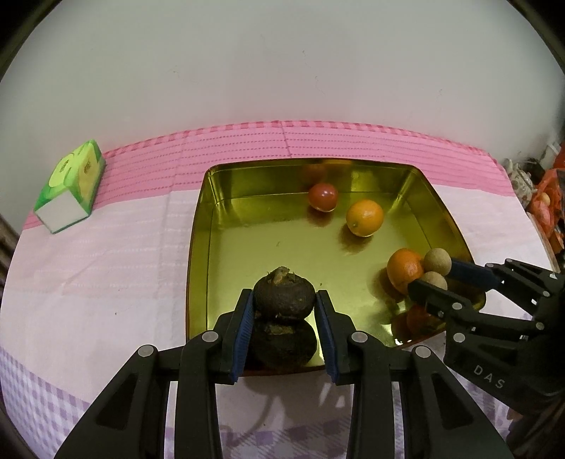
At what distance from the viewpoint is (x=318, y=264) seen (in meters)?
0.191

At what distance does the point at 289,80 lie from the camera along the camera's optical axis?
277mm

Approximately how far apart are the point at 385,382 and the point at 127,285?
218 mm

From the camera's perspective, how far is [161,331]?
5.87 inches

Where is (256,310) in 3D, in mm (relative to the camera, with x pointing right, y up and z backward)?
(-15, -39, -112)

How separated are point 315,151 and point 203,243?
8.17 inches

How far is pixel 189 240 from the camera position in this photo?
0.655ft

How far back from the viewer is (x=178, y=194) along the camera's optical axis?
0.234m

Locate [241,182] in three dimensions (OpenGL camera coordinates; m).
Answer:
(-0.042, 0.056, -0.210)

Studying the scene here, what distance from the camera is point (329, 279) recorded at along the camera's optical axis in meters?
0.184

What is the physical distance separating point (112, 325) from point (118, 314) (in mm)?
13

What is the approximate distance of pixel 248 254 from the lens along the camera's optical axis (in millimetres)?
194

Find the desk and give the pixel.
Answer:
(88,265)

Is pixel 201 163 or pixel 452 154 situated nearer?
pixel 201 163

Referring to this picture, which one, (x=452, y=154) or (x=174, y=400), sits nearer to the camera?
(x=174, y=400)

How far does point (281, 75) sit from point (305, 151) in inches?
5.42

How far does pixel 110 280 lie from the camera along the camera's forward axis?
168mm

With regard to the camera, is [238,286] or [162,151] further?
[162,151]
